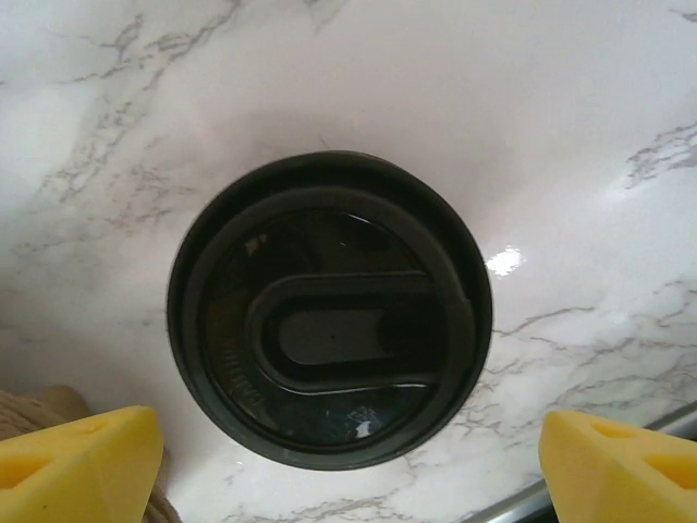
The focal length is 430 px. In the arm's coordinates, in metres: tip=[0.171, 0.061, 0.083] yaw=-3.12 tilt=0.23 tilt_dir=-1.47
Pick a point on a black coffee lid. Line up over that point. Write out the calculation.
Black coffee lid: at (328, 309)
Where the gripper would land: (352, 364)
Gap right in the picture ~ -0.008 m
Gap up in the picture ~ 0.016 m
Picture right, in the arm's axes = (cos(yaw), sin(yaw)) = (cos(-3.12), sin(-3.12)) = (-1.000, -0.022)
Picture up, in the arm's axes = (-sin(yaw), cos(yaw)) = (0.022, -1.000)
Move = gap right * picture right + gap up * picture up = -0.008 * (-1.000, -0.022) + 0.016 * (0.022, -1.000) = (0.008, -0.016) m
Goal = tip + move = (0.171, 0.061) + (0.008, -0.016) = (0.179, 0.045) m
Distance to move = sqrt(0.008**2 + (-0.016)**2) = 0.018 m
Already lined up (within 0.02 m)? 0.018 < 0.02, so yes
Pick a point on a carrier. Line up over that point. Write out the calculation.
Carrier: at (33, 409)
Where the gripper would land: (352, 364)
Gap right in the picture ~ -0.098 m
Gap up in the picture ~ -0.017 m
Picture right, in the arm's axes = (cos(yaw), sin(yaw)) = (cos(-3.12), sin(-3.12)) = (-1.000, -0.022)
Picture up, in the arm's axes = (-sin(yaw), cos(yaw)) = (0.022, -1.000)
Move = gap right * picture right + gap up * picture up = -0.098 * (-1.000, -0.022) + (-0.017) * (0.022, -1.000) = (0.098, 0.019) m
Goal = tip + move = (0.171, 0.061) + (0.098, 0.019) = (0.269, 0.080) m
Distance to move = sqrt(0.098**2 + 0.019**2) = 0.100 m
Already lined up (within 0.02 m)? 0.100 >= 0.02, so no
